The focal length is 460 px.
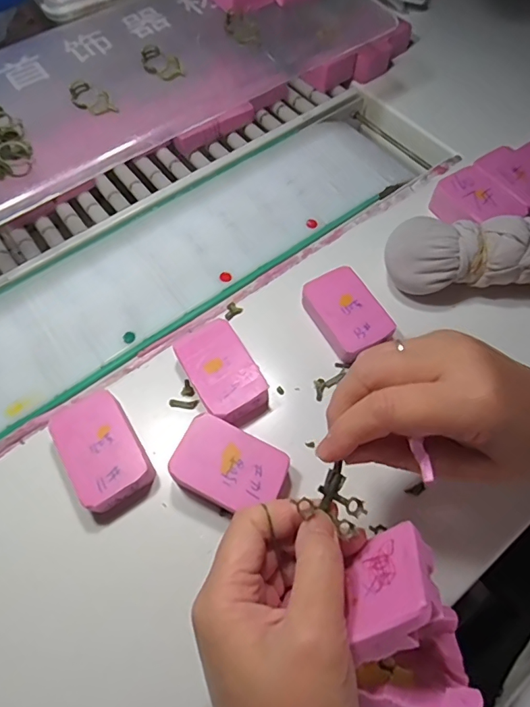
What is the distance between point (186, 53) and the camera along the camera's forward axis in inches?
14.69

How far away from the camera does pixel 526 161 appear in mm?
415

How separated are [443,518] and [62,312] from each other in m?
0.321

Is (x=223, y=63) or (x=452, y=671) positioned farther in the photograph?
(x=223, y=63)

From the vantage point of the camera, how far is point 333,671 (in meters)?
0.182

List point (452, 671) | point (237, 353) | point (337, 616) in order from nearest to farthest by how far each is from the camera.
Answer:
point (337, 616), point (452, 671), point (237, 353)

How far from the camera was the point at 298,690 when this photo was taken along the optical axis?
17.8 centimetres

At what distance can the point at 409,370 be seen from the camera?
22.2 centimetres

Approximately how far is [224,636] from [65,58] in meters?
0.432

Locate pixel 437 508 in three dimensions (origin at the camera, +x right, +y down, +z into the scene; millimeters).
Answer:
(112, 100, 311)

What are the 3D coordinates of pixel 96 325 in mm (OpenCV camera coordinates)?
(-136, -24, 370)

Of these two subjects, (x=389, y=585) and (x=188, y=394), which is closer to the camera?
(x=389, y=585)

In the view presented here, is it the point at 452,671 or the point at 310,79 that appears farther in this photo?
the point at 310,79

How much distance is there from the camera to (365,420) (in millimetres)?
212

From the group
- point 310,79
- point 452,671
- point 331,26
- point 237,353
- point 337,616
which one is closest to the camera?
point 337,616

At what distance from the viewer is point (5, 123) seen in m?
0.322

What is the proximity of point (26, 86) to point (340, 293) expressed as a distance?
30.6 cm

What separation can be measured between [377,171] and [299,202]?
94 mm

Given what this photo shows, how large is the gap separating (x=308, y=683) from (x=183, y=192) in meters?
0.387

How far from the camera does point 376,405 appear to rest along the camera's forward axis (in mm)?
211

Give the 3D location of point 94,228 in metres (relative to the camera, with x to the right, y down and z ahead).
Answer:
(-0.160, -0.118, 0.425)

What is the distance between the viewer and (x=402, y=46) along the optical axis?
53.9 cm

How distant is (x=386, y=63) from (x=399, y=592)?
535mm
